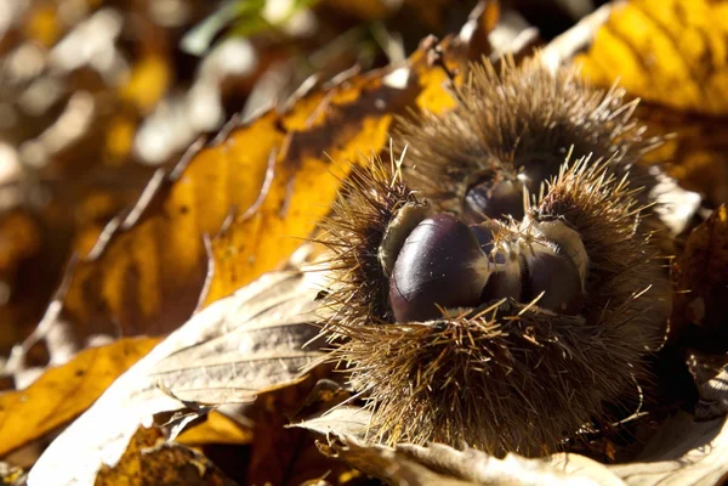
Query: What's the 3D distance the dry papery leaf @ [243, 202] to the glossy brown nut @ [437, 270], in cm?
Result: around 11.9 cm
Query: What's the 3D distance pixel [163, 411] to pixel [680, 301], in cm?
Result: around 11.5 cm
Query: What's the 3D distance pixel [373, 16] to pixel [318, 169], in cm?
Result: around 12.6 cm
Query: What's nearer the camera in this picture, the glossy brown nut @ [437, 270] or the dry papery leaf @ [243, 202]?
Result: the glossy brown nut
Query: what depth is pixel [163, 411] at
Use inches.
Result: around 10.3 in
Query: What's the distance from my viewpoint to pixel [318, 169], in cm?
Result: around 32.8 cm
